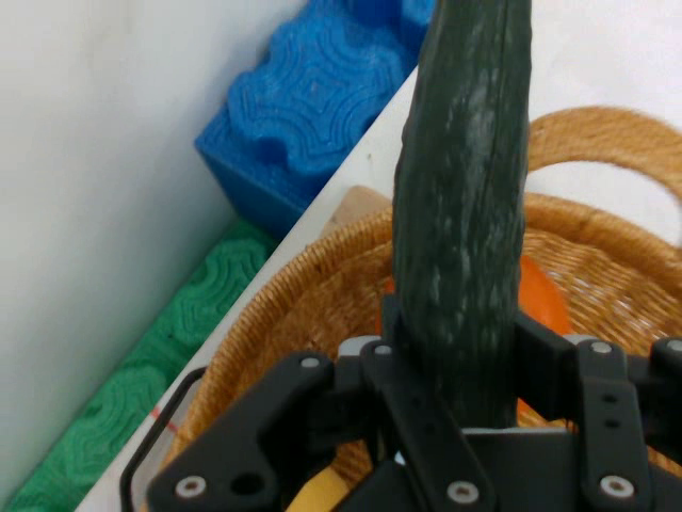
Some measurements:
- Range to the spot at pixel 525,207, in cm? Just the number.
= 29.4
- Estimate the camera's range to the cucumber at 464,213. [cm] Just the number.
= 14.6
- So how far away from us is the spot at pixel 517,74 in this picture, in cm? Just the number.
= 14.4
